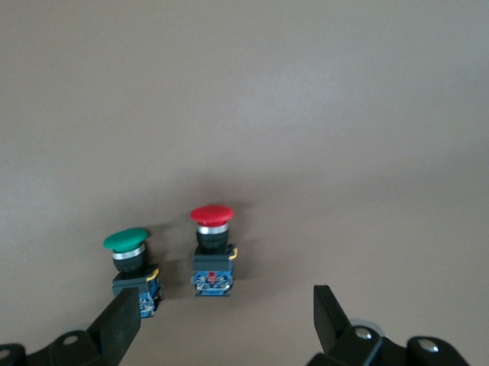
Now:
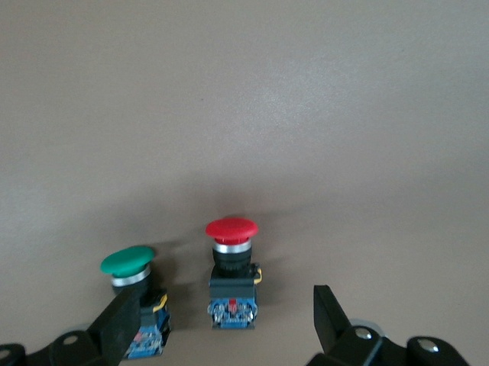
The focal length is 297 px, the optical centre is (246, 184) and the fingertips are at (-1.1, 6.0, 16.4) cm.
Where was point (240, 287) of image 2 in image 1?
[218, 262]
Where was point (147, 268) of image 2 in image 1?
[142, 245]
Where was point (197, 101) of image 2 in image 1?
[188, 105]
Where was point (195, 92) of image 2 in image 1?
[187, 97]
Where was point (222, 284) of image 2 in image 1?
[203, 259]
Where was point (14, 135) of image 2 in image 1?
[31, 133]
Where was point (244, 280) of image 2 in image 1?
[222, 256]
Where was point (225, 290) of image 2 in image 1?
[205, 264]
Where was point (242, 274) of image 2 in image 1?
[220, 251]
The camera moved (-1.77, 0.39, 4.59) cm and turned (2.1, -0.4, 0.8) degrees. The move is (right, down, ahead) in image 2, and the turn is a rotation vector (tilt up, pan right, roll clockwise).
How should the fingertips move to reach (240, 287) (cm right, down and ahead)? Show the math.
Match in image 1: (218, 262)
Lens distortion: small
With the camera's turn undone = (218, 262) rotated by (-2.1, 0.4, -0.8) degrees = (221, 274)
Shift in x = 221 - 240 = -19 px
Pixels from centre = 221 - 246 = -25 px
Depth = (focal length · move right - pixels from centre · move ahead) / shift = (297 · (-1.77) - (-25) · 4.59) / (-19) = (-525.69 - (-114.75)) / (-19) = -410.94 / (-19) = 21.6 cm
Right of the camera = (x - centre x) · depth / focal length = (240 - 246) · 21.6 / 297 = -0.4 cm
Down from the camera = (y - centre y) · depth / focal length = (287 - 184) · 21.6 / 297 = 7.5 cm
Offset = (right, down, depth) - fingertips = (-0.4, 7.5, 21.6) - (-1.1, 6.0, 16.4) = (0.7, 1.5, 5.2) cm
If I closed now, would that point be between the fingertips? no
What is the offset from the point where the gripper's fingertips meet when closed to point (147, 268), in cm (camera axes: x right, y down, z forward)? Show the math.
Match in image 1: (142, 245)
Lens distortion: small
With the camera's turn undone = (142, 245) rotated by (-2.1, 0.4, -0.8) degrees = (144, 258)
Shift in y = 258 - 268 = -10 px
Pixels from centre = 258 - 184 = 74 px
Depth = (focal length · move down - pixels from centre · move ahead) / shift = (297 · 0.39 - 74 · 4.59) / (-10) = (115.83 - 339.66) / (-10) = -223.83 / (-10) = 22.4 cm
Right of the camera = (x - centre x) · depth / focal length = (147 - 246) · 22.4 / 297 = -7.5 cm
Down from the camera = (y - centre y) · depth / focal length = (268 - 184) · 22.4 / 297 = 6.3 cm
Offset = (right, down, depth) - fingertips = (-7.5, 6.3, 22.4) - (-1.1, 6.0, 16.4) = (-6.4, 0.3, 6.0) cm
If I closed now, would that point be between the fingertips? no
